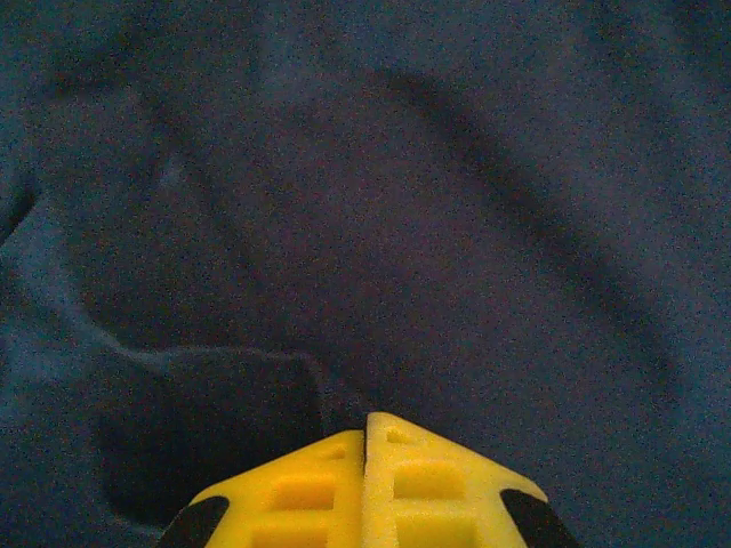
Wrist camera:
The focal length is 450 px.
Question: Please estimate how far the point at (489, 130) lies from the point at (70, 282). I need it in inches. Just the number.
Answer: 5.8

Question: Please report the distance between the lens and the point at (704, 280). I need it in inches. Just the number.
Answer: 6.2

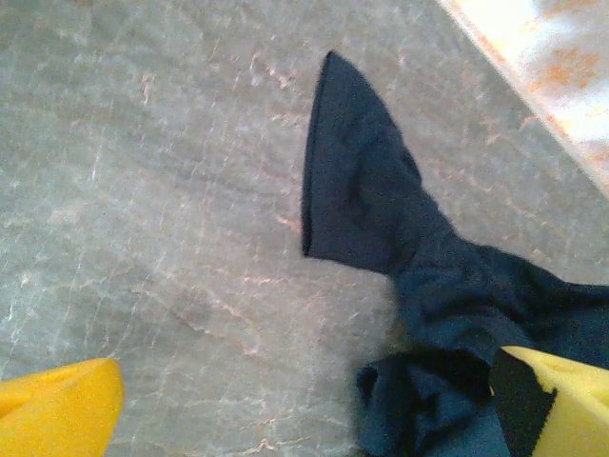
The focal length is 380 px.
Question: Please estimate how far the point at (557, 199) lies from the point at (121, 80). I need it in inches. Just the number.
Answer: 19.0

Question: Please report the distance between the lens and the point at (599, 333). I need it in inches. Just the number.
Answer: 12.8

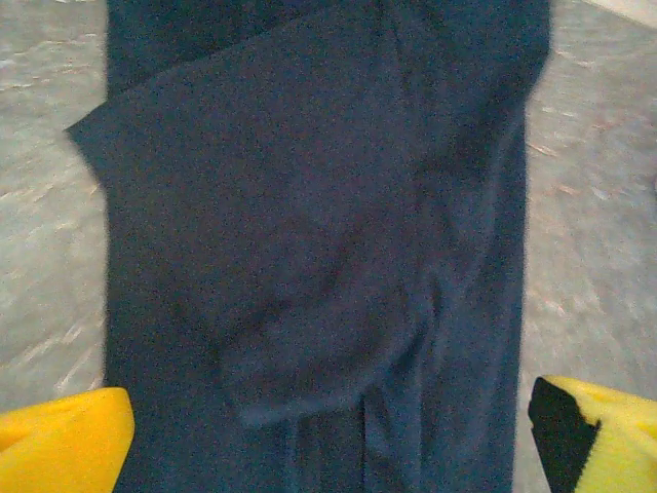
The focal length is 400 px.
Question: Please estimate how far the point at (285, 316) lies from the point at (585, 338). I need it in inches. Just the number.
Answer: 9.1

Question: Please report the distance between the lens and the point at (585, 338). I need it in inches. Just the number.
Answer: 11.8

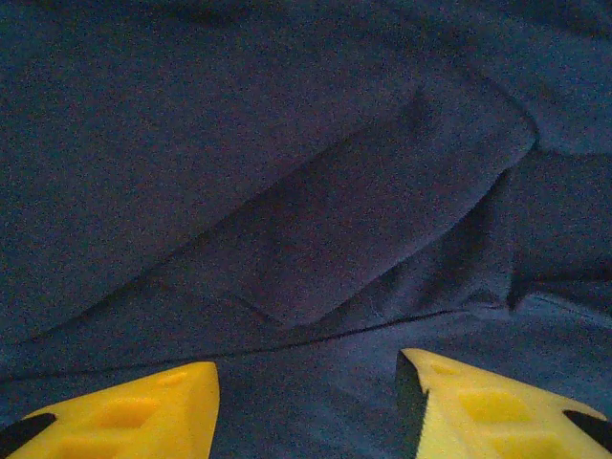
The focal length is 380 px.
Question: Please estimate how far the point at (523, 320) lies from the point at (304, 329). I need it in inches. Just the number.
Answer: 3.5

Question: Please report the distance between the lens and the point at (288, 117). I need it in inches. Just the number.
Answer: 5.3

